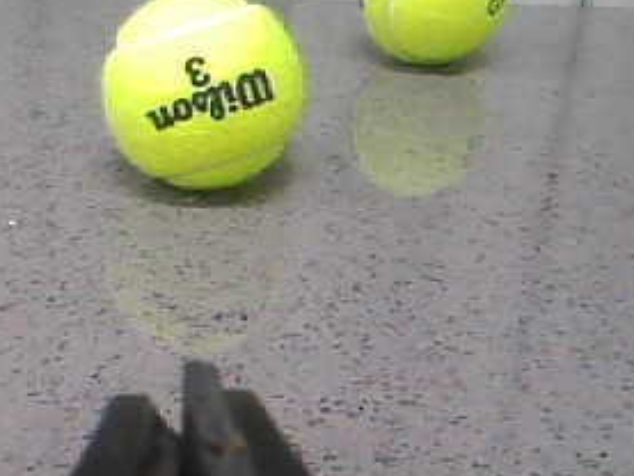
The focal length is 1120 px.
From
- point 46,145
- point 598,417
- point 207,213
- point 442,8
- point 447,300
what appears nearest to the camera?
point 598,417

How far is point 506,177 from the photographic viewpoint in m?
0.406

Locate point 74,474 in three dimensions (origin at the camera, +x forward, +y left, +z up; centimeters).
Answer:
(10.1, 2.2, -2.2)

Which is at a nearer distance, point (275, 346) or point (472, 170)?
point (275, 346)

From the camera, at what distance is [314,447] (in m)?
0.253

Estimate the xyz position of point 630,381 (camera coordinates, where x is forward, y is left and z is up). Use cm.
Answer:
(28.9, -7.6, -3.5)

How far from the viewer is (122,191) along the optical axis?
37.2 centimetres

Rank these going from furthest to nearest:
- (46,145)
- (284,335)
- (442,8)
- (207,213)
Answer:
(442,8) → (46,145) → (207,213) → (284,335)

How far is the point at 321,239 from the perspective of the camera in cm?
34.9

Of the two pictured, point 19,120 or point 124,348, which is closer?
point 124,348

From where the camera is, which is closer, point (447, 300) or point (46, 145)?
point (447, 300)

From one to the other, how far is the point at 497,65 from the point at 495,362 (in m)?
0.264

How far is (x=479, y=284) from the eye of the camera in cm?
33.0

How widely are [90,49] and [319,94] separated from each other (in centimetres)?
11.8

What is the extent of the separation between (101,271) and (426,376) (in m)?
0.099

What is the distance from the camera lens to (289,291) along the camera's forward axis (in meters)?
0.317

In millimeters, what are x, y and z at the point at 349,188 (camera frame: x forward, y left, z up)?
(387, -11, 17)

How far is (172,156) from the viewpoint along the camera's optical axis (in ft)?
1.155

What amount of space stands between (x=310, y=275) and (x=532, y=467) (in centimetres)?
9.6

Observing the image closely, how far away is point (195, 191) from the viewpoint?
0.375 meters

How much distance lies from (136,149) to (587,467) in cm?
17.1

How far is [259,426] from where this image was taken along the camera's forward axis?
0.358ft

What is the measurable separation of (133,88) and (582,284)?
146mm
